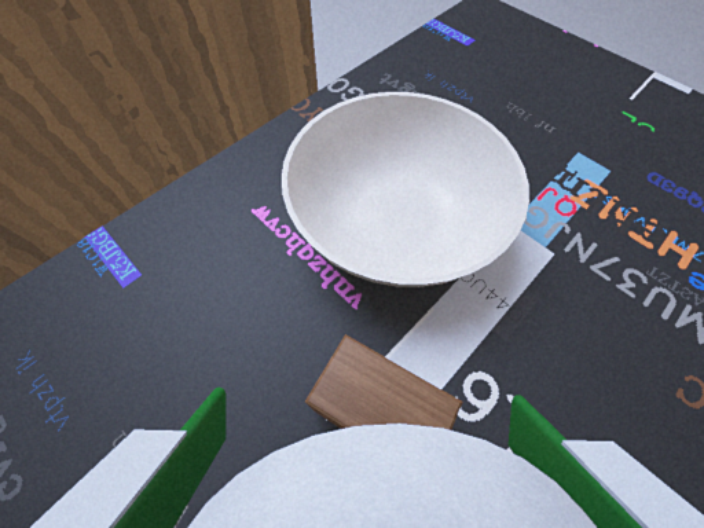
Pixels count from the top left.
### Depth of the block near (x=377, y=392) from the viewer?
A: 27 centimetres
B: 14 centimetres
B

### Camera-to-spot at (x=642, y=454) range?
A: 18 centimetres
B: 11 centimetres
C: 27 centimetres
A

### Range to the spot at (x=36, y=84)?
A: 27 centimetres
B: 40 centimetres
B

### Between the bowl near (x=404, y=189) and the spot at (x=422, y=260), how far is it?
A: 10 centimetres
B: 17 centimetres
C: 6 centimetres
C

